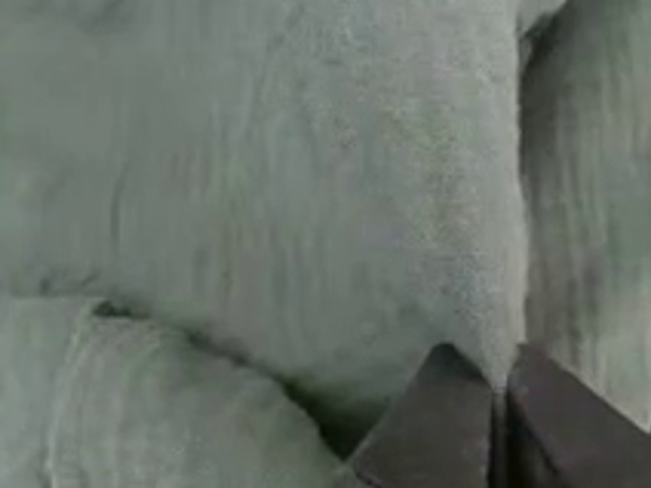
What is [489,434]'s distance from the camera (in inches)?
3.31

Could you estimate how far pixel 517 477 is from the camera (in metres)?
0.09

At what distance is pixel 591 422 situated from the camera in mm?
84

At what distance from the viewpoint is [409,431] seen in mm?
83
